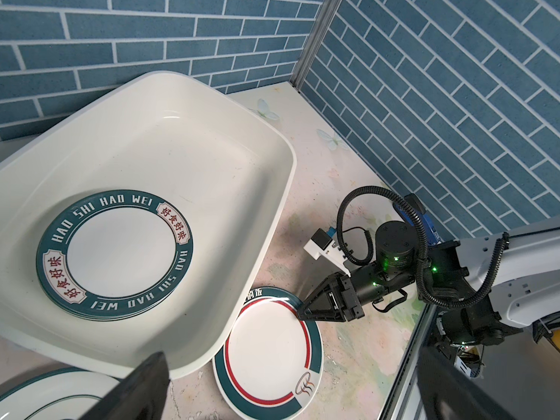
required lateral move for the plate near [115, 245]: Left.
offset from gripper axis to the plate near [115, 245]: Left by 249 mm, down by 115 mm.
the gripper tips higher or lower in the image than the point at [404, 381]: Higher.
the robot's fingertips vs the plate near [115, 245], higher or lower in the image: Lower.
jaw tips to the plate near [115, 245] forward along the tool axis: 252 mm.
